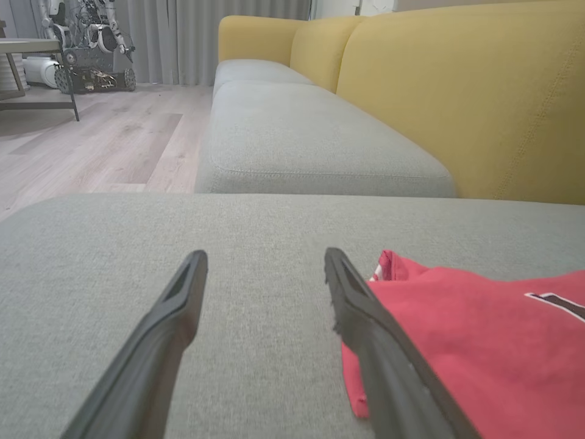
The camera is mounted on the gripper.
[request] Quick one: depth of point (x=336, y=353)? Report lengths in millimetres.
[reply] About 200mm.
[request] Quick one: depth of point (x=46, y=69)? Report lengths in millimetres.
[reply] About 2493mm.
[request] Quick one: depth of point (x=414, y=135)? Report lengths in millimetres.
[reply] About 896mm.
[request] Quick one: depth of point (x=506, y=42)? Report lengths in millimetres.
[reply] About 640mm.
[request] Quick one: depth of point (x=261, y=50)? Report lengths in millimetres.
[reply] About 2567mm.
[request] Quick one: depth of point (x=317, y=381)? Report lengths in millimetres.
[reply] About 182mm.
